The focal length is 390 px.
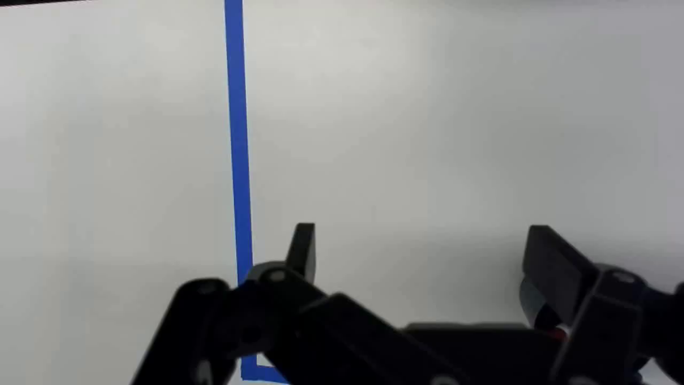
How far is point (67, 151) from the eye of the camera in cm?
56.3

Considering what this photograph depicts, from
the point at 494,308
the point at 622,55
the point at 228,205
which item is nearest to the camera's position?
the point at 622,55

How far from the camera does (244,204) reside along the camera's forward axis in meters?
0.519

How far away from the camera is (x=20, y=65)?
1.812 feet

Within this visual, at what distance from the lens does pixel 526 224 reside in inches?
17.65

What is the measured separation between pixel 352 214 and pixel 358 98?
5.55 inches

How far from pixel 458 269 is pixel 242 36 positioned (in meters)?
0.386

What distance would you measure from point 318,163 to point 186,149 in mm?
183

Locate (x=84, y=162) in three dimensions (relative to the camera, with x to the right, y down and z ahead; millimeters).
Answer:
(-371, -45, 560)

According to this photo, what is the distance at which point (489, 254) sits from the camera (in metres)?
0.463

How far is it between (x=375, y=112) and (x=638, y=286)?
1.224 feet

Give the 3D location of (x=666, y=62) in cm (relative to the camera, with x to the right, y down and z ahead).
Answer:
(32.0, -13.1, 39.1)

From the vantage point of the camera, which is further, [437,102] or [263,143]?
[263,143]

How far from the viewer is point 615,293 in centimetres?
10.6

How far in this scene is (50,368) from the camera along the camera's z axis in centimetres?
65.2

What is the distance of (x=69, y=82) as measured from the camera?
1.776 ft

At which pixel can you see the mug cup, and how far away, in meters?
[530,302], 0.415 meters

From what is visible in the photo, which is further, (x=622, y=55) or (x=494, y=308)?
(x=494, y=308)
